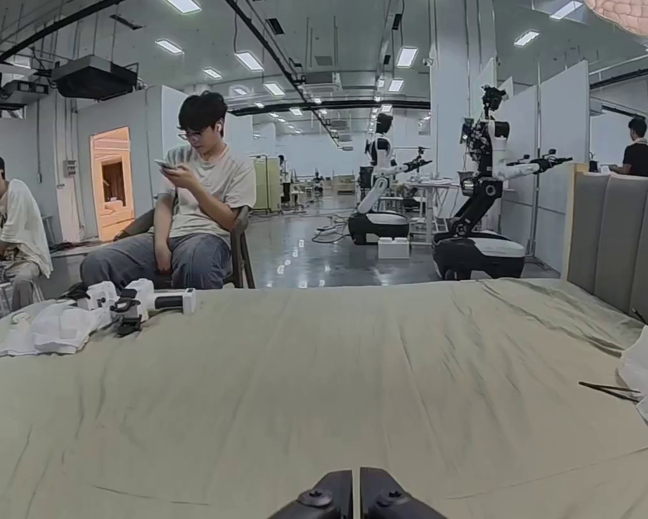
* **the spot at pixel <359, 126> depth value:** 7183 millimeters
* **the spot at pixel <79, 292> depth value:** 870 millimeters
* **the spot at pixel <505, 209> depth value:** 3968 millimeters
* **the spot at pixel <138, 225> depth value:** 1617 millimeters
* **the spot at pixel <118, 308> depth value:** 777 millimeters
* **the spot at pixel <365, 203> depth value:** 4280 millimeters
